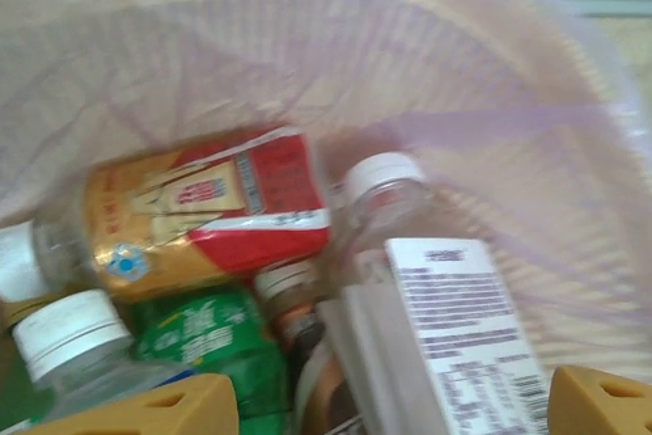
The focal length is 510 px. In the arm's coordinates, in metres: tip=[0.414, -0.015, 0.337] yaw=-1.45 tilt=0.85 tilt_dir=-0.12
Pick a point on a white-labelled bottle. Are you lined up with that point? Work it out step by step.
White-labelled bottle: pixel (448, 385)
Going straight down, the gripper lands at: (295, 396)
Gap right in the image ≈ 0.042 m
Gap up in the image ≈ 0.003 m
Image right, in the arm's axes = (cos(yaw), sin(yaw)) = (cos(-1.45), sin(-1.45)) = (0.121, -0.993)
Image up, in the arm's axes = (-sin(yaw), cos(yaw)) = (0.993, 0.121)
Move = gap right × image right + gap up × image up = 0.042 × (0.121, -0.993) + 0.003 × (0.993, 0.121) = (0.008, -0.041) m
Target = tip + move = (0.414, -0.015) + (0.008, -0.041) = (0.422, -0.056) m
Length of the move = √(0.008² + (-0.041)²) = 0.042 m
Lined up (within 0.02 m)? 0.042 ≥ 0.02, so no
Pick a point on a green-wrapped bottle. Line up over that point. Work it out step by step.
Green-wrapped bottle: pixel (212, 341)
Going straight down, the gripper lands at: (295, 396)
Gap right in the image ≈ -0.041 m
Gap up in the image ≈ 0.022 m
Image right, in the arm's axes = (cos(yaw), sin(yaw)) = (cos(-1.45), sin(-1.45)) = (0.121, -0.993)
Image up, in the arm's axes = (-sin(yaw), cos(yaw)) = (0.993, 0.121)
Move = gap right × image right + gap up × image up = -0.041 × (0.121, -0.993) + 0.022 × (0.993, 0.121) = (0.017, 0.043) m
Target = tip + move = (0.414, -0.015) + (0.017, 0.043) = (0.431, 0.028) m
Length of the move = √(0.017² + 0.043²) = 0.046 m
Lined up to begin with (within 0.02 m)? 0.046 ≥ 0.02, so no
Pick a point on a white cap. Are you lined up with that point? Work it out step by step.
White cap: pixel (68, 333)
Going straight down, the gripper lands at: (295, 396)
Gap right in the image ≈ -0.085 m
Gap up in the image ≈ 0.019 m
Image right, in the arm's axes = (cos(yaw), sin(yaw)) = (cos(-1.45), sin(-1.45)) = (0.121, -0.993)
Image up, in the arm's axes = (-sin(yaw), cos(yaw)) = (0.993, 0.121)
Move = gap right × image right + gap up × image up = -0.085 × (0.121, -0.993) + 0.019 × (0.993, 0.121) = (0.009, 0.087) m
Target = tip + move = (0.414, -0.015) + (0.009, 0.087) = (0.423, 0.072) m
Length of the move = √(0.009² + 0.087²) = 0.087 m
Lined up (within 0.02 m)? 0.087 ≥ 0.02, so no
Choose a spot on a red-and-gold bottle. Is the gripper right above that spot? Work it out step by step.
Red-and-gold bottle: pixel (207, 215)
Going straight down, the gripper lands at: (295, 396)
Gap right in the image ≈ -0.045 m
Gap up in the image ≈ 0.067 m
Image right, in the arm's axes = (cos(yaw), sin(yaw)) = (cos(-1.45), sin(-1.45)) = (0.121, -0.993)
Image up, in the arm's axes = (-sin(yaw), cos(yaw)) = (0.993, 0.121)
Move = gap right × image right + gap up × image up = -0.045 × (0.121, -0.993) + 0.067 × (0.993, 0.121) = (0.061, 0.053) m
Target = tip + move = (0.414, -0.015) + (0.061, 0.053) = (0.475, 0.038) m
Length of the move = √(0.061² + 0.053²) = 0.081 m
Lined up (within 0.02 m)? 0.081 ≥ 0.02, so no
